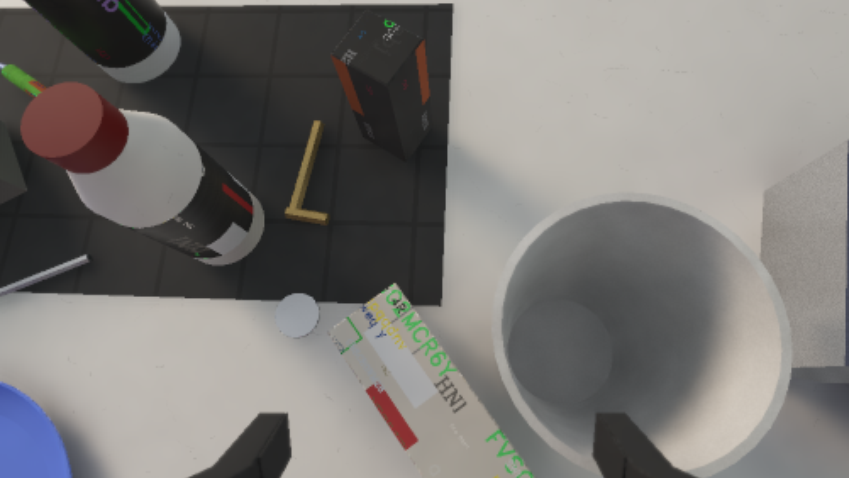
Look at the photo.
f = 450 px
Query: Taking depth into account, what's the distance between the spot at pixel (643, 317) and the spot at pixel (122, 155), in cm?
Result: 22.6
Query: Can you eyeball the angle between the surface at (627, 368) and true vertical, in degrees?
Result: 7
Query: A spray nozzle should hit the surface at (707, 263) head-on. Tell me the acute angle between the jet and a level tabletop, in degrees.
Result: 7
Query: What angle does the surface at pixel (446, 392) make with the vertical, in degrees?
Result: 90
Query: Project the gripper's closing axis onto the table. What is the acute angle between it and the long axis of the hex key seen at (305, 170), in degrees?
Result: 78
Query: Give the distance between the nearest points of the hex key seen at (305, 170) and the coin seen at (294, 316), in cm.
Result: 4.2
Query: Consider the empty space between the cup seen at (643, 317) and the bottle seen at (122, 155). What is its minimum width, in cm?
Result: 14.2
